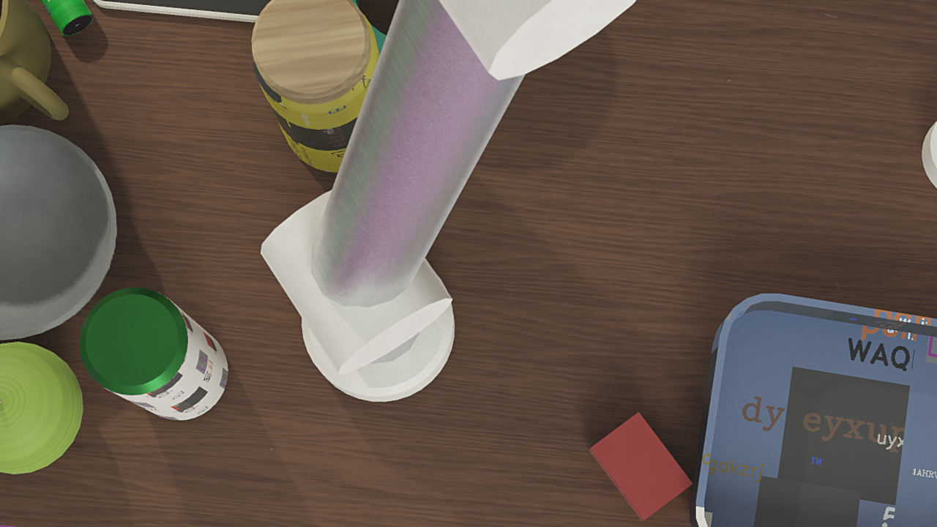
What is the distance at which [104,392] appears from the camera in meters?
0.98

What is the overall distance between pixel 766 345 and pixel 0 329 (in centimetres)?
42.3

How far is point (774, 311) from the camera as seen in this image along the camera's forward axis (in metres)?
0.98

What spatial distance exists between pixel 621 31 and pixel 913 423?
10.87 inches

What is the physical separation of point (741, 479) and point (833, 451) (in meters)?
0.05

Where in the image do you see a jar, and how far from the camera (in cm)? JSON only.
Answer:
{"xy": [315, 73], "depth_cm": 85.8}

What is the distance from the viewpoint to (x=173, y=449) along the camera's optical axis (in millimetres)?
977

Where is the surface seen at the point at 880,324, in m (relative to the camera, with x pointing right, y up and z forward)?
(0.227, -0.034, 0.968)

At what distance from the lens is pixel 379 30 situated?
3.345ft

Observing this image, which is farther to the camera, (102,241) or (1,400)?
(102,241)

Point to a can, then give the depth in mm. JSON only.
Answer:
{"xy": [153, 354], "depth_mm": 852}

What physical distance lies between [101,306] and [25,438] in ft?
0.36

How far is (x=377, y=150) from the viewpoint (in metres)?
0.64

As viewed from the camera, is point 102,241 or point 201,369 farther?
point 102,241

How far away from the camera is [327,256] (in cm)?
76.0

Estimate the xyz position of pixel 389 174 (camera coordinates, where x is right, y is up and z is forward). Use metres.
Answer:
(-0.029, 0.033, 0.648)

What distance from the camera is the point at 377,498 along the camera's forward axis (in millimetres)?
970

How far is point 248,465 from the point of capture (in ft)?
3.20
